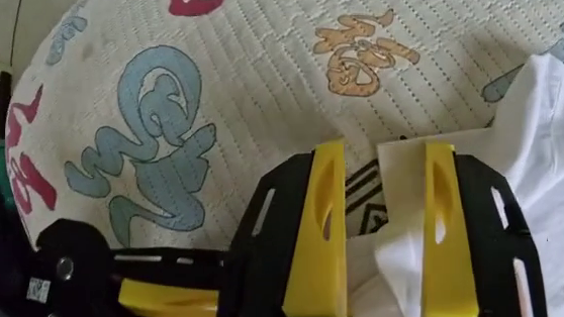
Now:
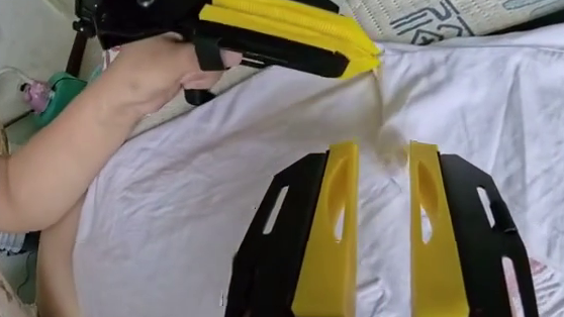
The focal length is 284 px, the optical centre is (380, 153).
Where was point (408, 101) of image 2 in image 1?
out of view
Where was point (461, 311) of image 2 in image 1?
on the gripper
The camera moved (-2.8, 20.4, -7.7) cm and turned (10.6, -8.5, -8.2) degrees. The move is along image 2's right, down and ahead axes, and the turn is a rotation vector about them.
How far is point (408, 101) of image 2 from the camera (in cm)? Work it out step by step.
Same point in image 1: out of view, so can't triangulate
Depth by eye ≈ 21.1 cm
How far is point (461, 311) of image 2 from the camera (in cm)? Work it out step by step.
Same point in image 1: it moves with the camera, so can't triangulate
Depth by eye ≈ 6.0 cm
